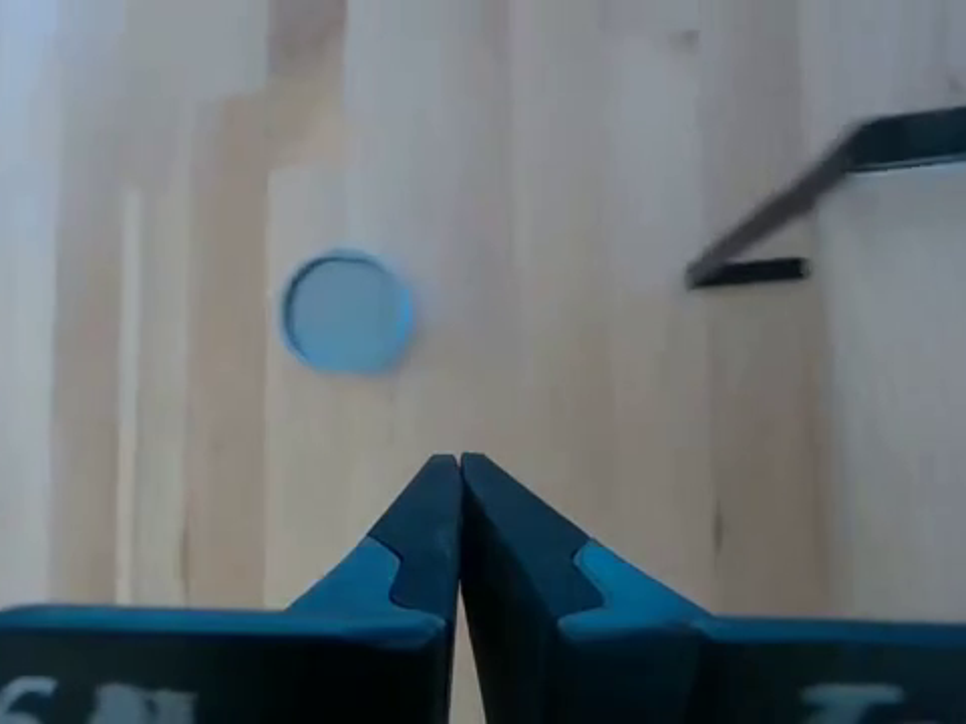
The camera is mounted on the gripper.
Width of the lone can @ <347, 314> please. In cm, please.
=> 7.0 cm
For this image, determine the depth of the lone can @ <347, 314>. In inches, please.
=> 13.5 in
